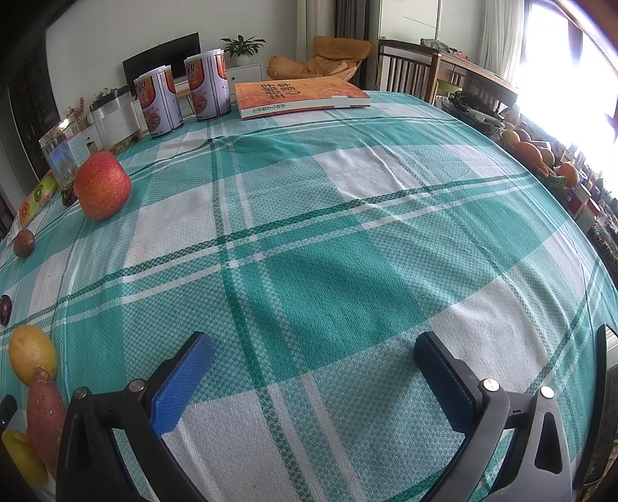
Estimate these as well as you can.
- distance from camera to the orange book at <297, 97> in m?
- around 0.286 metres
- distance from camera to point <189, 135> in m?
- around 0.272 metres
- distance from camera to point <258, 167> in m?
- around 0.200 metres
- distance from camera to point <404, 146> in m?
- around 0.231 metres
